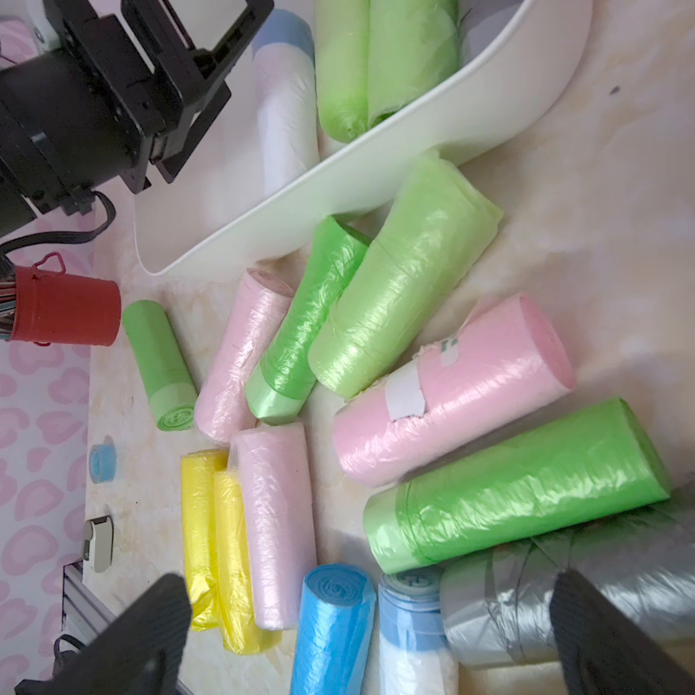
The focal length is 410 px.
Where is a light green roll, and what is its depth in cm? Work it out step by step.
Position in the image: (441, 222)
Edges: (342, 395), (466, 179)
Size in the image = √((466 - 342)² + (395 - 179)²) = 249 px
Actual size ≈ 13.2 cm
Distance = focal length · actual size / size in the image = 410 · 13.2 / 249 = 21.7 cm
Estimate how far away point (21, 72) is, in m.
0.176
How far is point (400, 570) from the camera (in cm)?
23.2
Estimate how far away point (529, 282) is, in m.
0.221
